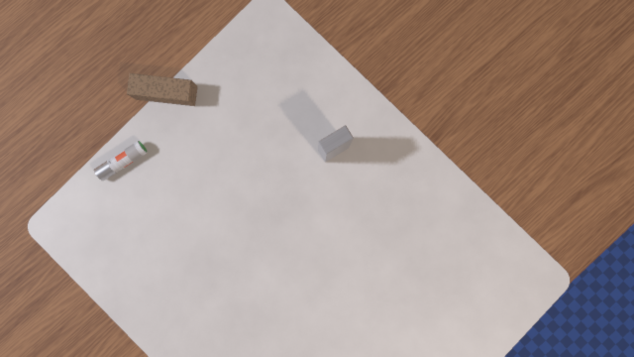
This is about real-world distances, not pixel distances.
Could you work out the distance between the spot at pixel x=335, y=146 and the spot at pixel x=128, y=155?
7.9 inches
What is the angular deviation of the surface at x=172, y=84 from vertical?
90°
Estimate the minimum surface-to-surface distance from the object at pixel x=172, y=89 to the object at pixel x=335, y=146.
5.1 inches
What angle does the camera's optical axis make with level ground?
86°
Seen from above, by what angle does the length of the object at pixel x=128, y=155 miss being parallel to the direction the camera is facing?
55°
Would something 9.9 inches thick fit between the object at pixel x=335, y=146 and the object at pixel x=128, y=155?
no
